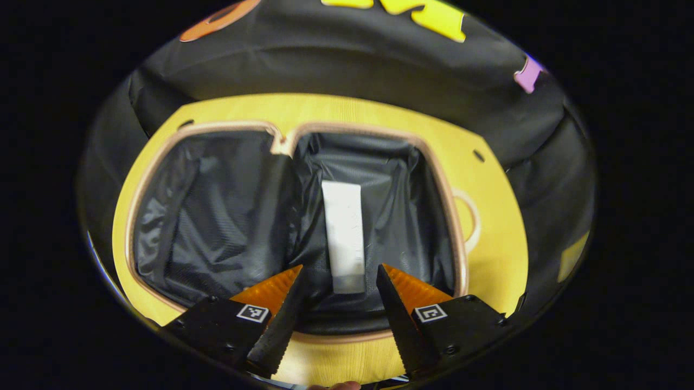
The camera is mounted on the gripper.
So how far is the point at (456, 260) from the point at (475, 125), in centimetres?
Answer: 53.5
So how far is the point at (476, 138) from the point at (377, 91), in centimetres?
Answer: 38.8
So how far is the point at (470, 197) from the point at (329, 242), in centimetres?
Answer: 31.9
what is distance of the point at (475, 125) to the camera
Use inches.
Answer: 16.2
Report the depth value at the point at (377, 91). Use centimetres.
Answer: 35.5
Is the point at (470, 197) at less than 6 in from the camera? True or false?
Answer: False
